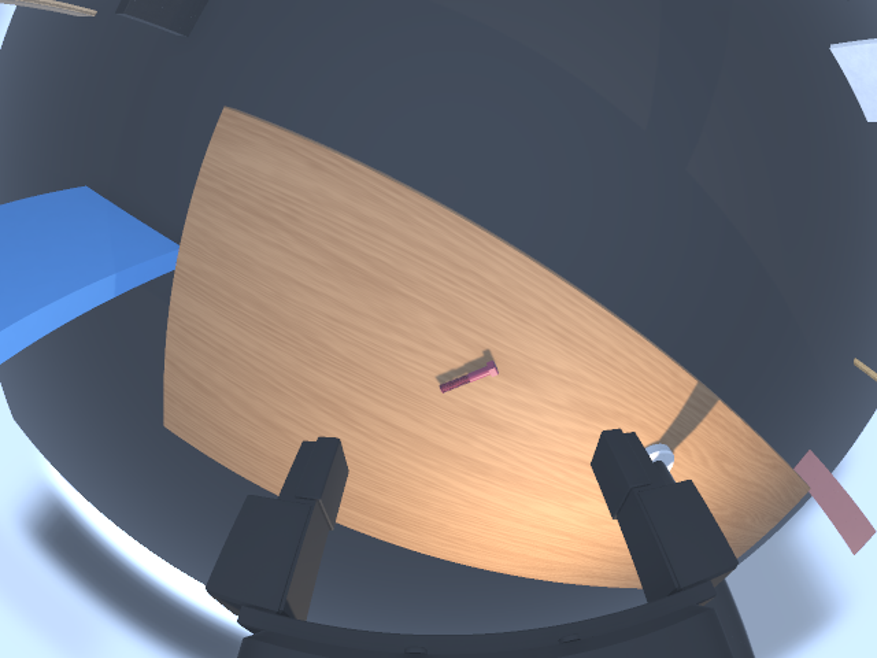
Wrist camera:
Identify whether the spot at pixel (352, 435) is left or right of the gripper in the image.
Left

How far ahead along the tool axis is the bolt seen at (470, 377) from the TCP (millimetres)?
259 millimetres

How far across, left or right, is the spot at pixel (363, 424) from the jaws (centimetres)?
12.4 centimetres to the left

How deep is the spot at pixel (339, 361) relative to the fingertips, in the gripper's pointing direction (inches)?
11.0 inches

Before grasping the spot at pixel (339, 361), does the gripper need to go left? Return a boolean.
True

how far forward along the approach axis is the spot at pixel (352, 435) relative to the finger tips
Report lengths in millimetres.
275 millimetres

